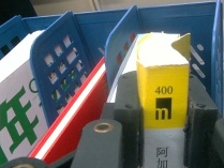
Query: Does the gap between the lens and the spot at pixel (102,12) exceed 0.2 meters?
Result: Yes.
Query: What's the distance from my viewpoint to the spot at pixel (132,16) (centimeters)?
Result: ~23.0 centimeters.
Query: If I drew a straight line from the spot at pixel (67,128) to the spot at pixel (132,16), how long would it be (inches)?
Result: ~5.1 inches.
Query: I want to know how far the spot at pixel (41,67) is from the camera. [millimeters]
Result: ~239 millimeters.
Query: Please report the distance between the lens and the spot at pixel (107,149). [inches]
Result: ~2.5 inches.
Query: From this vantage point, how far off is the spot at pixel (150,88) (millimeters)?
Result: ~78 millimeters.
